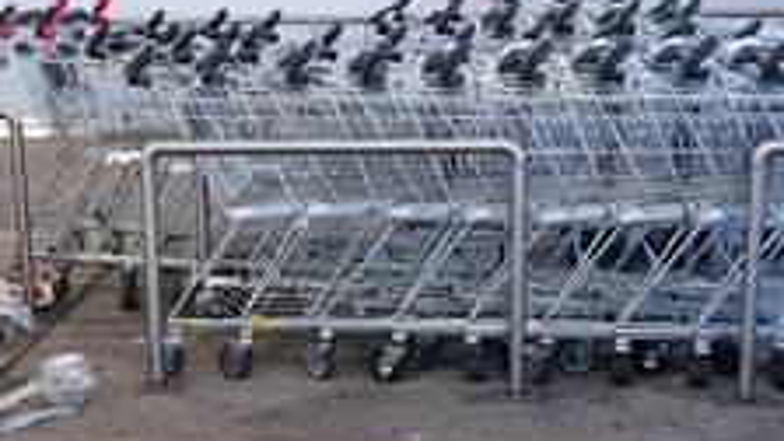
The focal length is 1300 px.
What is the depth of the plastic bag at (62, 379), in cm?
437.5
